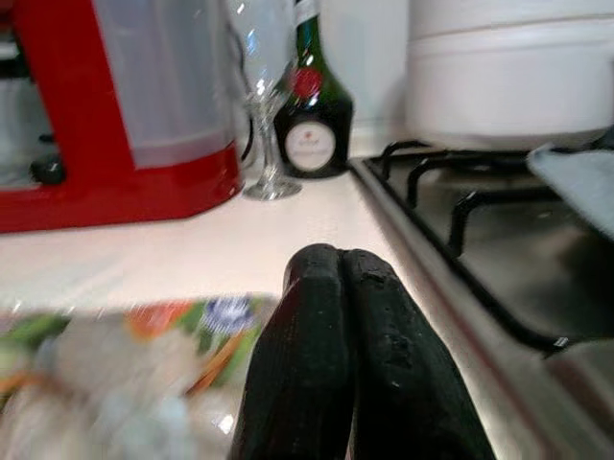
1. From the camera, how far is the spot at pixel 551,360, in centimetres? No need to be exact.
About 12 centimetres.
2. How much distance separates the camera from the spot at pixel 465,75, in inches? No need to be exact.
Looks like 12 inches.
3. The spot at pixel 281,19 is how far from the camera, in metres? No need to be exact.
Estimated at 0.42 metres.
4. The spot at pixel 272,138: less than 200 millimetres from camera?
No
